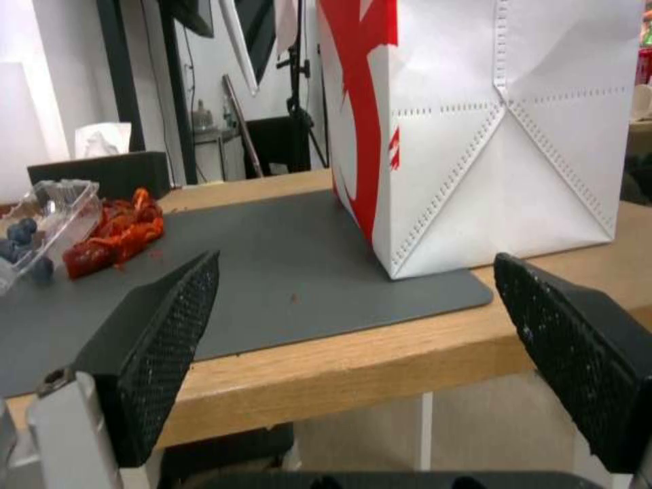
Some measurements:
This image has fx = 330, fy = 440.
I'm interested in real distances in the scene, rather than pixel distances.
The distance from the spot at (87,89) to the spot at (11,45) is 6.2 inches.
The camera sees the spot at (451,346) at a depth of 7.1 inches.
From the look of it, the spot at (11,45) is 27.0 inches from the camera.
The camera sees the spot at (87,89) at a depth of 32.8 inches.
As the crow flies, the spot at (469,411) to the spot at (451,346) is 48.4 inches.
The spot at (128,100) is at a depth of 34.4 inches.
Along the camera's viewing axis, the spot at (469,411) is 48.5 inches out.
Along the camera's viewing axis, the spot at (223,142) is 78.6 inches out.
